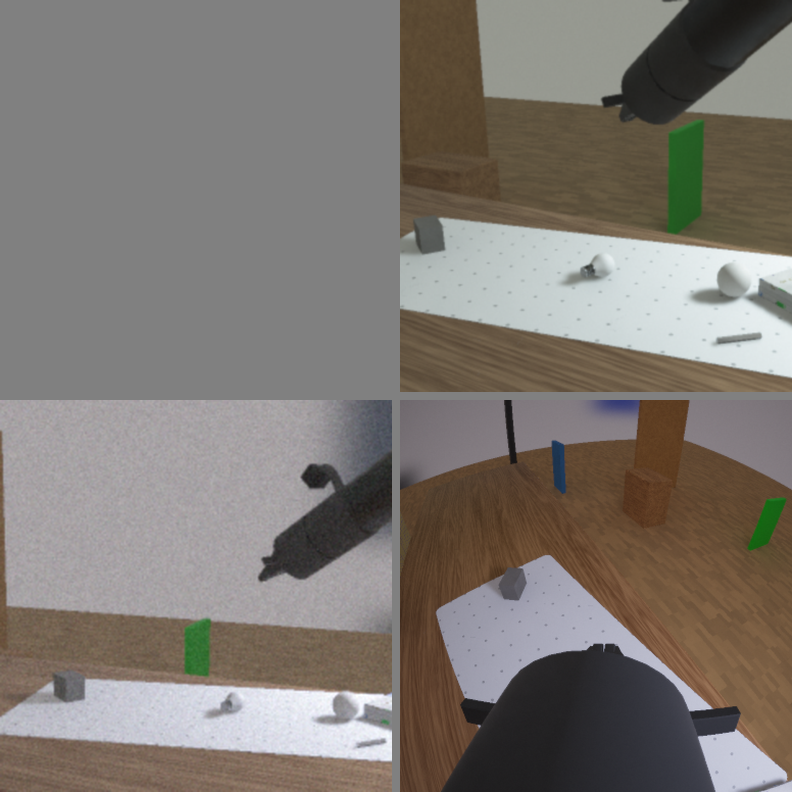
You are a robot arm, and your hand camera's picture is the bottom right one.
Q: How far does the block at column 512, row 584 lie from the point of view of this shot in millimetres?
A: It's roughly 433mm from the lens.
Q: Calculate the distance from pixel column 525, row 611 to the block at column 512, row 584. (in millimetres)
A: 54mm or so.
Q: Is pixel column 672, row 643 nearer the camera than pixel column 723, row 519, or is it the reverse?
A: I'd say pixel column 672, row 643.
Q: How far away does pixel column 525, row 611 sit from the point where this was shot in millimetres?
A: That's 439mm.
Q: Could you check if pixel column 432, row 636 is closer to the camera than 200mm?
A: no
